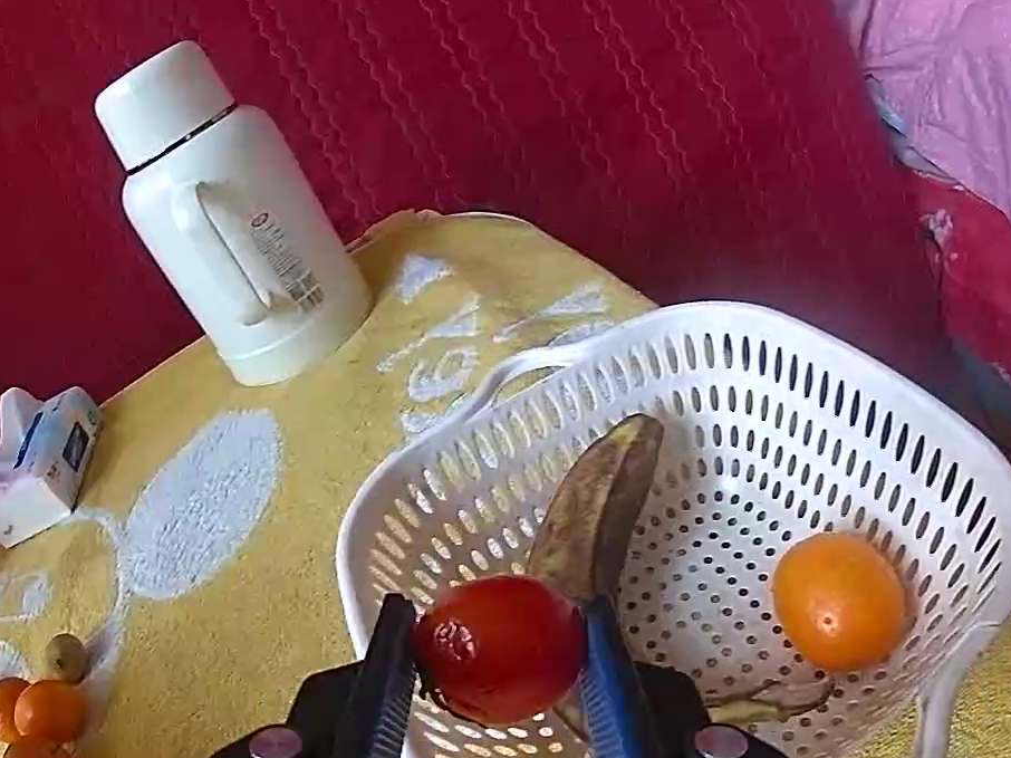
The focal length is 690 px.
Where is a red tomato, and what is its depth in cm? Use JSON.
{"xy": [499, 645], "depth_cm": 11.5}
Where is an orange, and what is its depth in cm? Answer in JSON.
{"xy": [839, 600], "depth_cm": 17.0}
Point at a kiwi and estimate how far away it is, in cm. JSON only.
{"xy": [66, 658], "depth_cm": 31.1}
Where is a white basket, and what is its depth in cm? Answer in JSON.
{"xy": [888, 394], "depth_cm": 17.2}
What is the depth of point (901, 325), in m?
0.988
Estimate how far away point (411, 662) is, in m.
0.113
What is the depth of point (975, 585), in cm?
13.9
